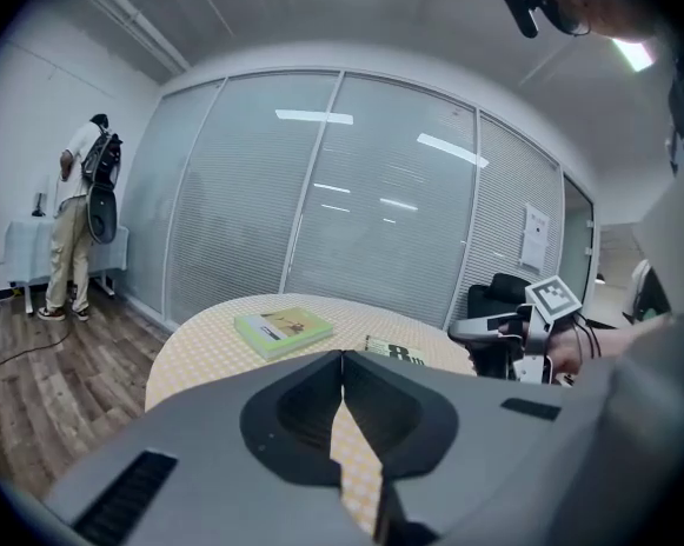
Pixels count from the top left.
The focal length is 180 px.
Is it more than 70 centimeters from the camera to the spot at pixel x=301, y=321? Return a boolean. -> false
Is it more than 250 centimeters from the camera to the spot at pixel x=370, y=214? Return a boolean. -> false
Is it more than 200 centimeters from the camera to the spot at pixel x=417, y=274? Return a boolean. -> false
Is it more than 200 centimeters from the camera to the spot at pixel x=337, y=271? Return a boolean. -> false
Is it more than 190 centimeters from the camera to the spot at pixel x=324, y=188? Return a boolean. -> false
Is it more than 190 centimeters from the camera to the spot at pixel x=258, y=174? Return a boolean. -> false
